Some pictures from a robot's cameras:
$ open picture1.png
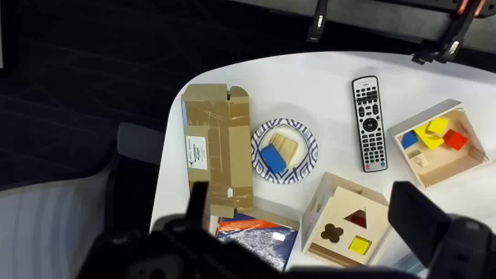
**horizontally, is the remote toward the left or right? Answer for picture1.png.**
Right.

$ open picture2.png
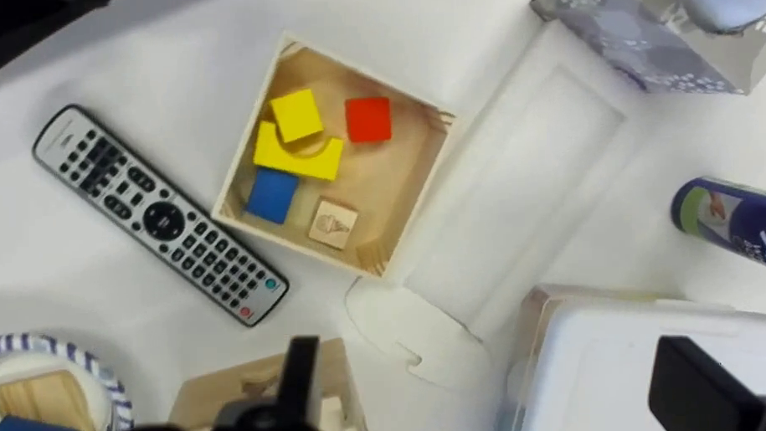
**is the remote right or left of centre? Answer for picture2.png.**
Left.

